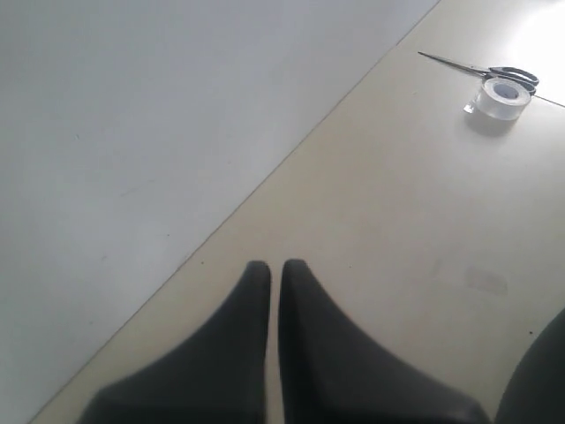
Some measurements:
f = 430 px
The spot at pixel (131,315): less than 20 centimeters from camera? No.
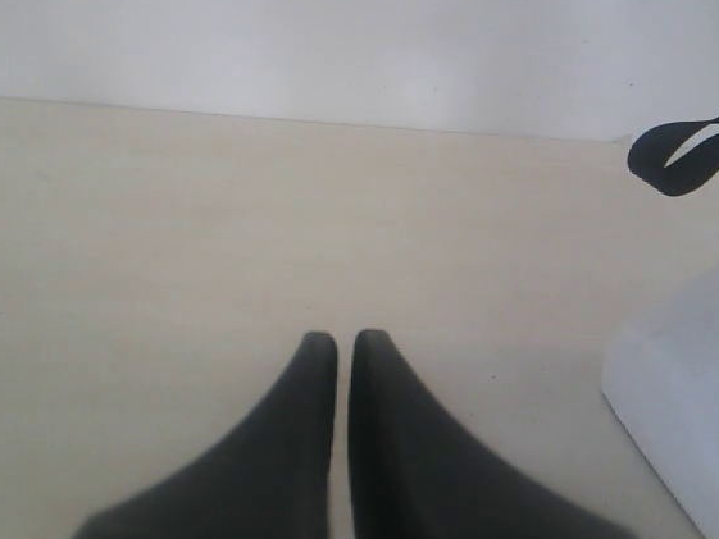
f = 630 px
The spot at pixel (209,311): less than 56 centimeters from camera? Yes.
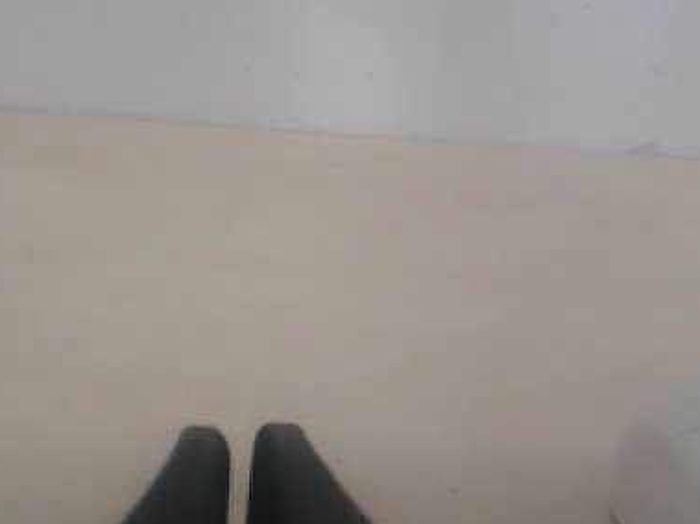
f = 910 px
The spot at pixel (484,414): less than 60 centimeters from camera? Yes.
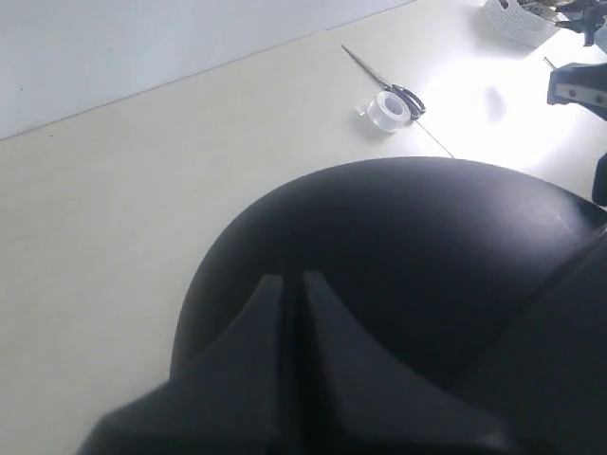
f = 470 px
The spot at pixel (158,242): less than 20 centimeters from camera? No.
